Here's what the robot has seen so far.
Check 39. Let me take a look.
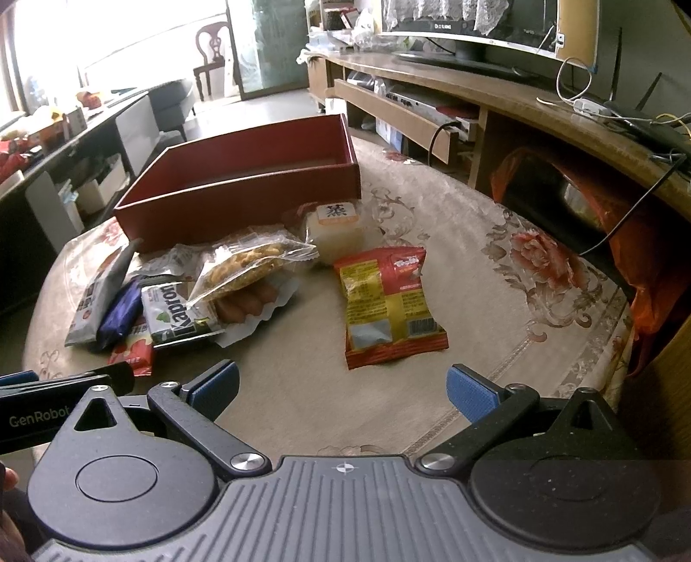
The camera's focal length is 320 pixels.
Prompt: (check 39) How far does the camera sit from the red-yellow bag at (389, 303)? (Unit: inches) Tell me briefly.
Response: Roughly 9.2 in from the viewpoint.

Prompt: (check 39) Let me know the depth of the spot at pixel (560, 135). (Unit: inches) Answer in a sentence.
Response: I'd say 11.6 in.

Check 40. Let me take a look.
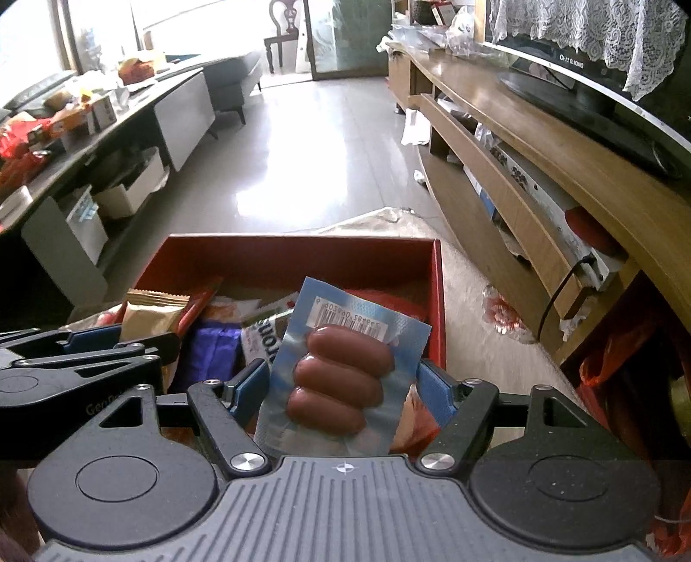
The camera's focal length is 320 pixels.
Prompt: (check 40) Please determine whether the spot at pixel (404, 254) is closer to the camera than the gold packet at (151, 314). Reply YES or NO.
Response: NO.

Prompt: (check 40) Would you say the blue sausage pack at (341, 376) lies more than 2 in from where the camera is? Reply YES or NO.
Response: YES.

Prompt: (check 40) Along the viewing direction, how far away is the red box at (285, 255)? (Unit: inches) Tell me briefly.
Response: About 11.9 in.

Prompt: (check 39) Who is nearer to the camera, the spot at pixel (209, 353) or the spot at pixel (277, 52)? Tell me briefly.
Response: The spot at pixel (209, 353), it seems.

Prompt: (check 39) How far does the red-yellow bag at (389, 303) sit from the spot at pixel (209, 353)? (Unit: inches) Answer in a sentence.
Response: That's roughly 5.8 in.

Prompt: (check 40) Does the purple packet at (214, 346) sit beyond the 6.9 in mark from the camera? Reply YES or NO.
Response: YES.

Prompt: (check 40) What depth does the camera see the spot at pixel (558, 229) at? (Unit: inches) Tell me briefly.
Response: 13.2 in, roughly.

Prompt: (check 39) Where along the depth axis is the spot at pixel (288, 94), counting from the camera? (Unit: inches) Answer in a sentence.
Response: It's 87.7 in away.

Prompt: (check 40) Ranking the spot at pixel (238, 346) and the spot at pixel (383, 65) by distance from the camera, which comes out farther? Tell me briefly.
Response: Farther: the spot at pixel (383, 65)

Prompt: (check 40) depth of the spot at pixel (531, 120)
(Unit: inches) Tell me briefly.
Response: 15.2 in, roughly.

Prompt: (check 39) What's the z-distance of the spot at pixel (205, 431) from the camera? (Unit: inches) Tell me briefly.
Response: About 2.6 in.

